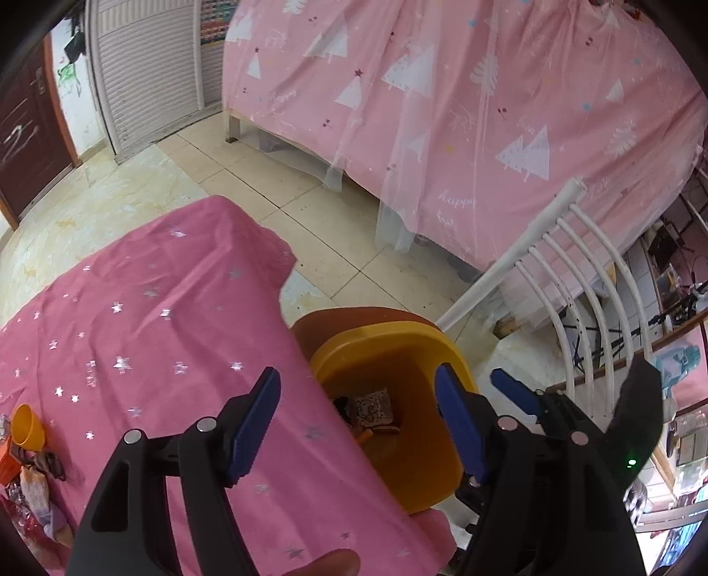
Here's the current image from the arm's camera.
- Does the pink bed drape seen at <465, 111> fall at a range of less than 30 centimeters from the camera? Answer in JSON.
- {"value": false}
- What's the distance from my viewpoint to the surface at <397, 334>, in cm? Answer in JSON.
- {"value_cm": 33.2}
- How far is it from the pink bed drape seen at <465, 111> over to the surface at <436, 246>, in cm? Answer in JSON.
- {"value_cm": 70.5}
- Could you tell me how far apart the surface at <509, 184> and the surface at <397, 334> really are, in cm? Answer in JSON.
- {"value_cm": 80.3}
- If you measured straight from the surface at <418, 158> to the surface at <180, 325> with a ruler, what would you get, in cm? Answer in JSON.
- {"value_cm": 92.9}
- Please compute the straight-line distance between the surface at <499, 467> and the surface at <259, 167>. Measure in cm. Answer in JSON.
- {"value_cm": 161.5}
